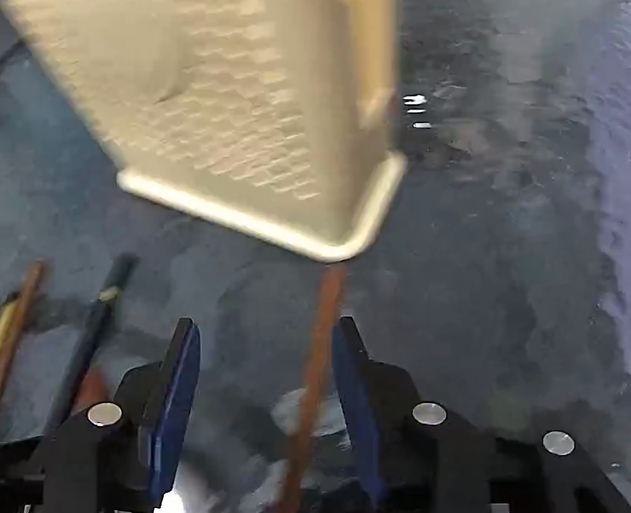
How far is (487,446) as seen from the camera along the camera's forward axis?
0.074 m

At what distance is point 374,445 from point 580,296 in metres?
0.122

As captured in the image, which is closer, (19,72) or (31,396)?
(31,396)

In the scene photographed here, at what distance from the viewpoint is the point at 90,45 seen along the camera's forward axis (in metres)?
0.117

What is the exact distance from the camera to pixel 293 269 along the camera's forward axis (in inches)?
6.97

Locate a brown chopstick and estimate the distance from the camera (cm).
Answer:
(307,420), 14.6 cm

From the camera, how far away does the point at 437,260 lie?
6.74 inches

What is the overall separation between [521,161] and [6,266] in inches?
10.57

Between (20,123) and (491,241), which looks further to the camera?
(20,123)

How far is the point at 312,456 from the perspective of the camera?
5.47 inches

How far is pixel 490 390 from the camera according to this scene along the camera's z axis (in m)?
0.142

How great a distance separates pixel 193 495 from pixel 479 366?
0.108 meters

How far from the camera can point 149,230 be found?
0.649ft

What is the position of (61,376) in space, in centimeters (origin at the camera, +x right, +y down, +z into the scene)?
(-10.6, 5.4, 16.3)

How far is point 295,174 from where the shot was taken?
0.138m

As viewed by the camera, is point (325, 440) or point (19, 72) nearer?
point (325, 440)

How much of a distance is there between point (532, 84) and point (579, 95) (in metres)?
0.030

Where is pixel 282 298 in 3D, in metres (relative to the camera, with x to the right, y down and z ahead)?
(-0.012, 0.016, 0.172)
